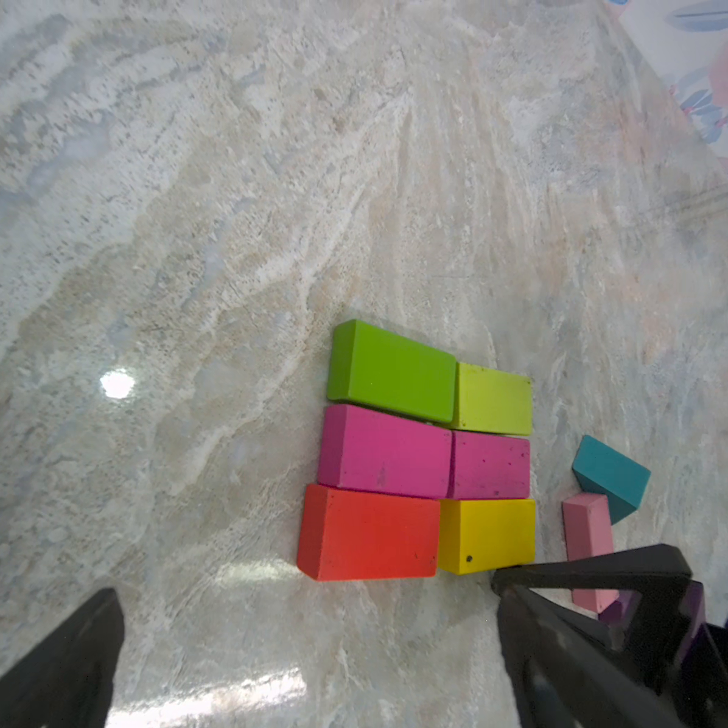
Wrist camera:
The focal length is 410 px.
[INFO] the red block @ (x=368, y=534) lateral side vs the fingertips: right
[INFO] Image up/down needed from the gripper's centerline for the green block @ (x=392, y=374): up
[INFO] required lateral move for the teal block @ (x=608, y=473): right
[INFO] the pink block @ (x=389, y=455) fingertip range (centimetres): 7.6
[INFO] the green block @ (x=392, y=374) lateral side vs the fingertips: right
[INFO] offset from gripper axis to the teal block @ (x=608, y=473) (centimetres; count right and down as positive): 19.1, 8.6
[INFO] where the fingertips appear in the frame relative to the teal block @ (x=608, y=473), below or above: below
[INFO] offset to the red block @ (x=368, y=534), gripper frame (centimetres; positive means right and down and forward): 2.1, 3.3, 4.9
